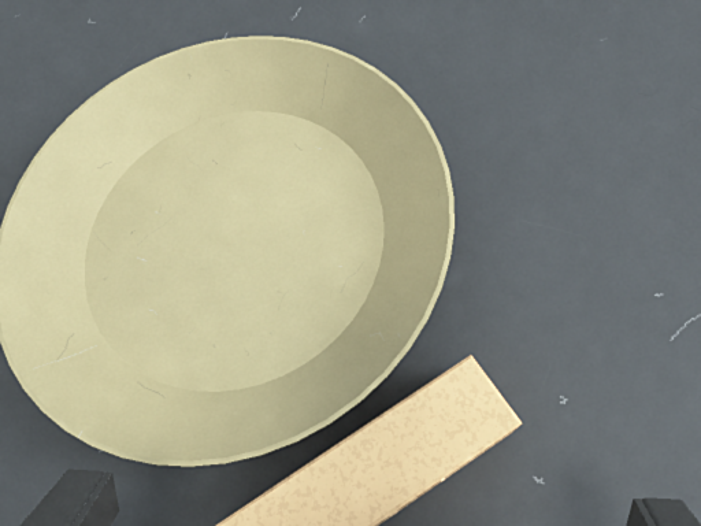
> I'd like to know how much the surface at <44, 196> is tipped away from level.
36°.
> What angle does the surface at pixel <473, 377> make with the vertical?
89°.
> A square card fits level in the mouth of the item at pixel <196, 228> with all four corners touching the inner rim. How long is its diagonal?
5.7 in.
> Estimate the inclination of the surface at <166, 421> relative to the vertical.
55°.
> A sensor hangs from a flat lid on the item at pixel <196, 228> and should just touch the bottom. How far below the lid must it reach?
0.6 in.
